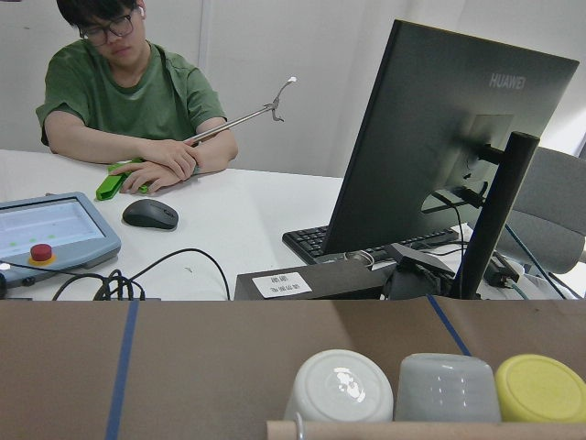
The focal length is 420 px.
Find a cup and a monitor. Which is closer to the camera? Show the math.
Cup: pixel (339, 385), depth ≈ 24.1 cm
Monitor: pixel (452, 93), depth ≈ 56.5 cm
Comparison: 24.1 < 56.5
Closer: cup
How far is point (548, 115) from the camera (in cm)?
79.5
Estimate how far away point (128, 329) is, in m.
0.459
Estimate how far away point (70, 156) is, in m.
1.044
